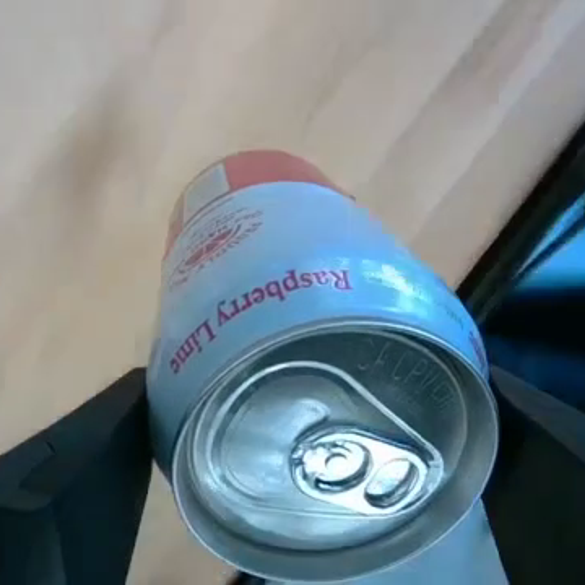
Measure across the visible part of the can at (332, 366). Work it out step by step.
Actual size ≈ 5.4 cm
Opposite edges: (150, 366), (486, 366)
Size in pixels = 486 - 150 = 336 px
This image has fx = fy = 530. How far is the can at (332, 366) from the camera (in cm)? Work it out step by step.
Depth = focal length * actual size / size in pixels = 530 * 5.4 / 336 = 8.5 cm
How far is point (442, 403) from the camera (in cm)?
8.8
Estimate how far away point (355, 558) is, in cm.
9.2
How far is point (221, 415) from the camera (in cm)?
8.0
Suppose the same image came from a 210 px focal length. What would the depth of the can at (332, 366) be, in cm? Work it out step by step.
Depth = focal length * actual size / size in pixels = 210 * 5.4 / 336 = 3.4 cm
